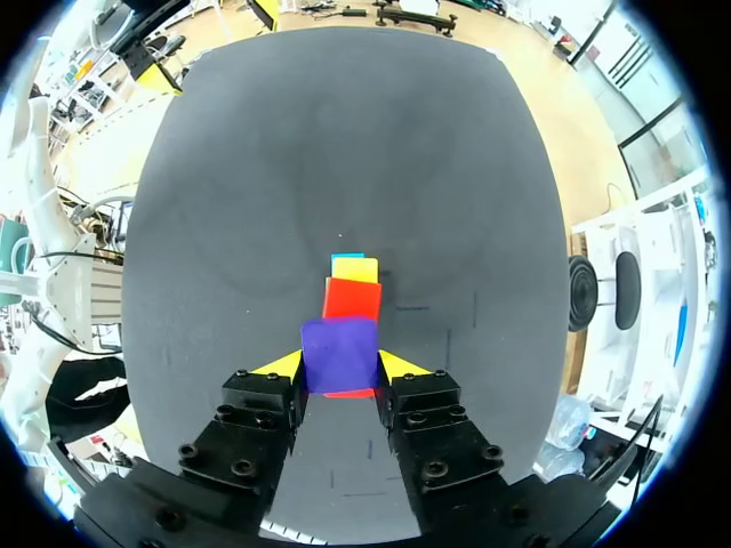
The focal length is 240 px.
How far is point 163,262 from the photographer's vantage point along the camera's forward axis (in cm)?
25.2

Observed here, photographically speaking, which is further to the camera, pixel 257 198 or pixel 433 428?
pixel 257 198

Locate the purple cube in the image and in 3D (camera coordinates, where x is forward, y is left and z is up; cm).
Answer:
(339, 353), at (10.3, 0.5, -3.9)

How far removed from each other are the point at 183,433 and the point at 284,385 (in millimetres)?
328

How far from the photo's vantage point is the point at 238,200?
0.856 feet

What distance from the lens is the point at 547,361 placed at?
23.4 cm

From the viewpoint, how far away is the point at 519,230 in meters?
0.26

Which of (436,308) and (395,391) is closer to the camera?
(395,391)

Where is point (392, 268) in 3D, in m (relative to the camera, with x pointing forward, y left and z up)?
(0.251, -0.044, -0.003)

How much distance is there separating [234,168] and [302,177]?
0.311 ft

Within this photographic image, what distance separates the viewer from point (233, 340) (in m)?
0.24

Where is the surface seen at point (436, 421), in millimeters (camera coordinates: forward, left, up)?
(65, -29, -52)

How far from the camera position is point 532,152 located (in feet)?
0.88

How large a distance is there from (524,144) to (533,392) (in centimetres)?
37.2

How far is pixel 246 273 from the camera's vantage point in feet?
0.82

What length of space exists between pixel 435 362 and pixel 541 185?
0.30 m

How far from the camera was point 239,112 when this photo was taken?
277mm

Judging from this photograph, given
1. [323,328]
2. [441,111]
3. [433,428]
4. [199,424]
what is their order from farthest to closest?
1. [441,111]
2. [199,424]
3. [323,328]
4. [433,428]
